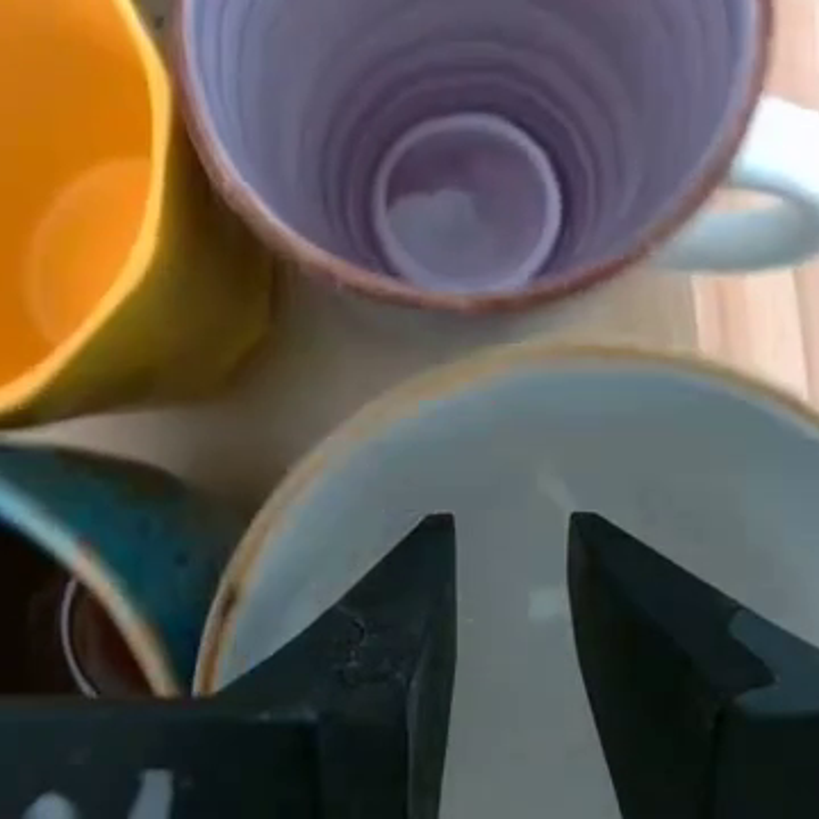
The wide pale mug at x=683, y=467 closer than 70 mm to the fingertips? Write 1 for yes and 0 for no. 1
